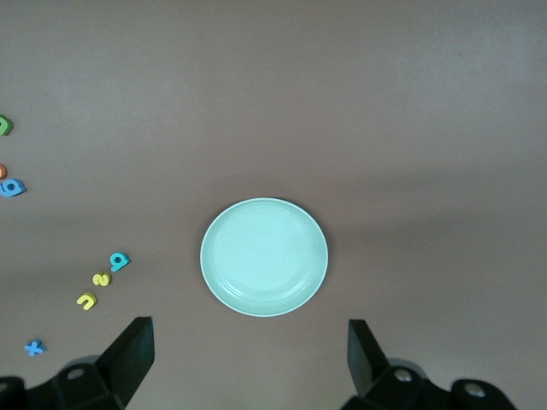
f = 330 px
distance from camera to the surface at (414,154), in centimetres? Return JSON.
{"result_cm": 50.3}
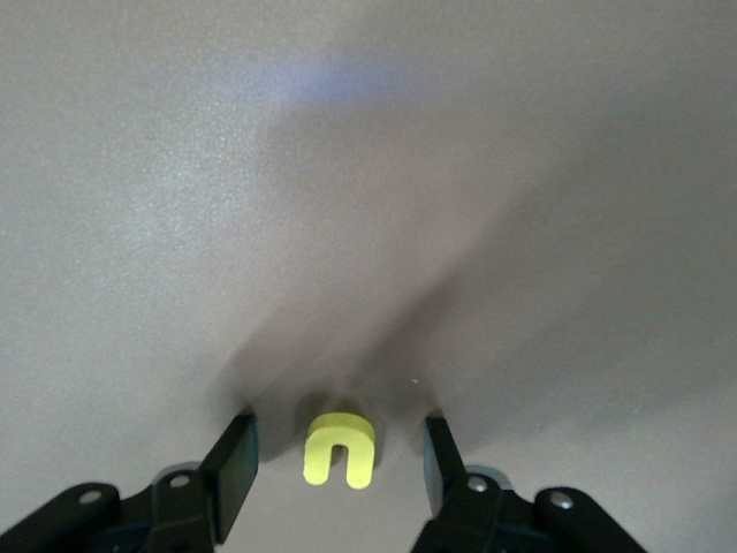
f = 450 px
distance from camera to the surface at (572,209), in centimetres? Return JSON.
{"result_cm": 12.9}
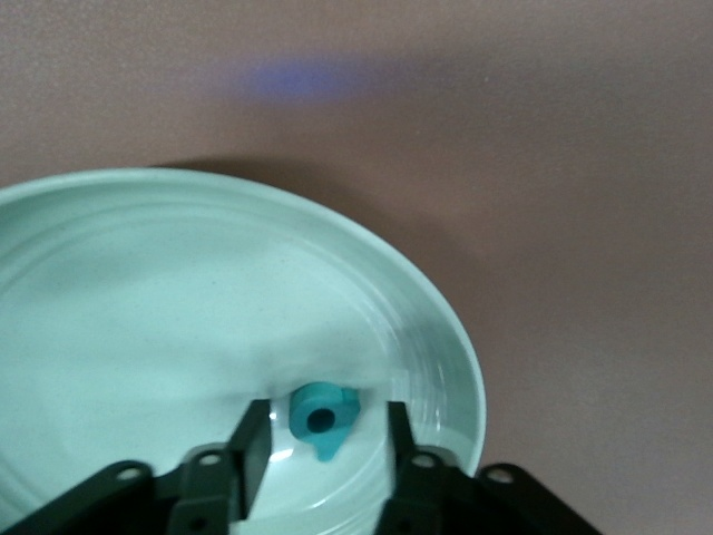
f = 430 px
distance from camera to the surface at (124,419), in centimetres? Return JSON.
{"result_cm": 15.8}
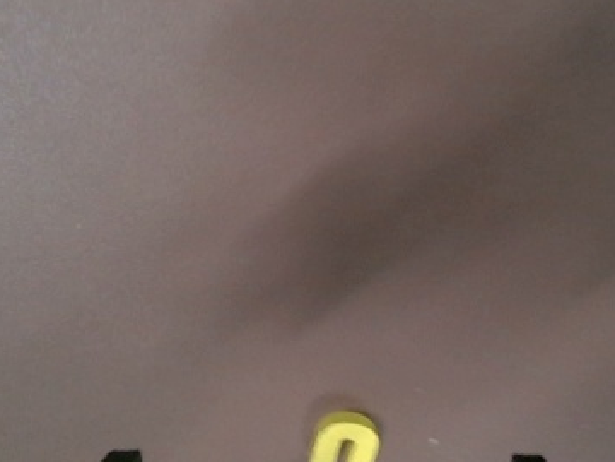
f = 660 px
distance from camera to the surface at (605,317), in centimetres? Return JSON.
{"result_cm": 24.3}
